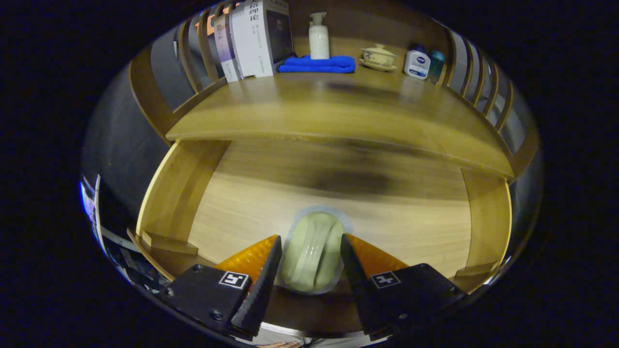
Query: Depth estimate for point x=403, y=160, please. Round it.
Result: Around 9 inches.
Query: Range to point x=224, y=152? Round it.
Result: It's 10 inches away.
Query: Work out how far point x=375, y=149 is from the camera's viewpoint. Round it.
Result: Estimated at 4 inches.
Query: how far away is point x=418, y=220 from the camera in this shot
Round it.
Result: I'd estimate 7 inches.
